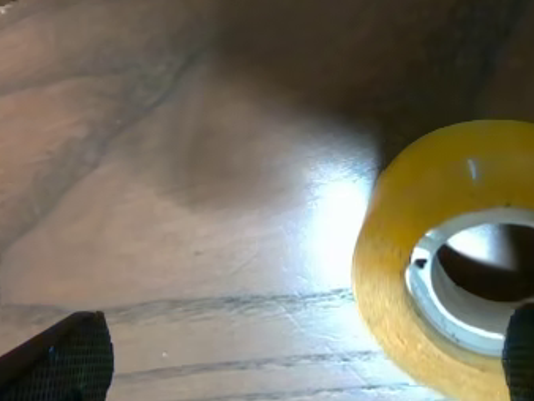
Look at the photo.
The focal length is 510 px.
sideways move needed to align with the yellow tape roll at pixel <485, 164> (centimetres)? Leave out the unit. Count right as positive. 3.0
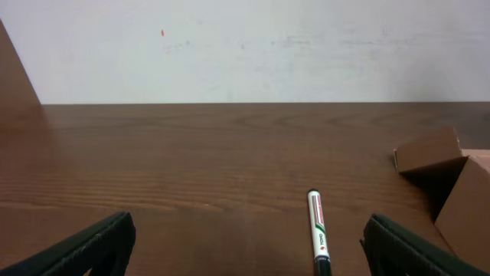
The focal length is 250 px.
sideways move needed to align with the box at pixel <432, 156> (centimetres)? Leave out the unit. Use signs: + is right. 22.5
